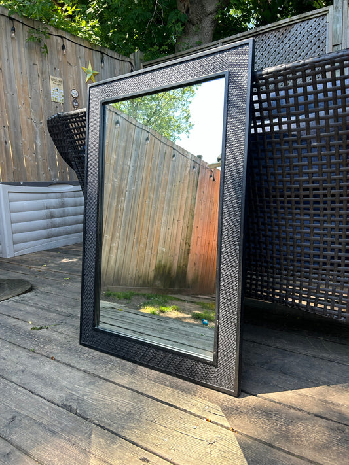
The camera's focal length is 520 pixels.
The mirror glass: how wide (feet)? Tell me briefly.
The true width of the mirror glass is 1.3 feet.
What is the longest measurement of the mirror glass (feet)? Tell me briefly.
The maximum extent of the mirror glass is roughly 3.0 feet.
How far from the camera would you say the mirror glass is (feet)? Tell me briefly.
Along the camera's viewing axis, the mirror glass is 6.0 feet out.
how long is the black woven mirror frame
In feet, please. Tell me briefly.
The physical length of the black woven mirror frame comes to roughly 3.2 feet.
